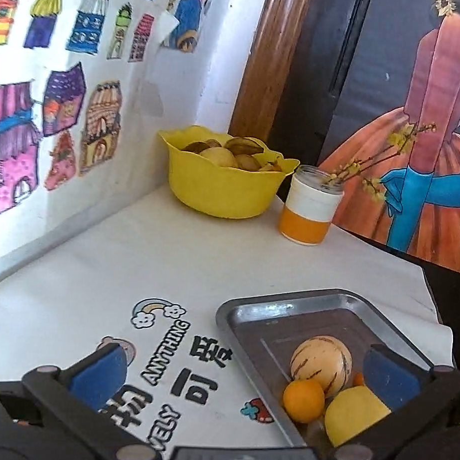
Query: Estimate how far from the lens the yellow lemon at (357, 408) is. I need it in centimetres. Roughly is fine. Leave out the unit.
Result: 24
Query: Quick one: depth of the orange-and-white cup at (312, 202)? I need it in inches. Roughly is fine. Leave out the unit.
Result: 21
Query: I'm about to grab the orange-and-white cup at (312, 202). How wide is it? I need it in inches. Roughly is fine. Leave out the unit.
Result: 3
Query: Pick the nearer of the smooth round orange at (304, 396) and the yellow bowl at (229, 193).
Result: smooth round orange
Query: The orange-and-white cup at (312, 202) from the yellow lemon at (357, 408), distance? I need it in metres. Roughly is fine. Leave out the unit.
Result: 0.35
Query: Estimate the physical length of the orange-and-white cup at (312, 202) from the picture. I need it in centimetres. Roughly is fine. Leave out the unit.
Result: 11
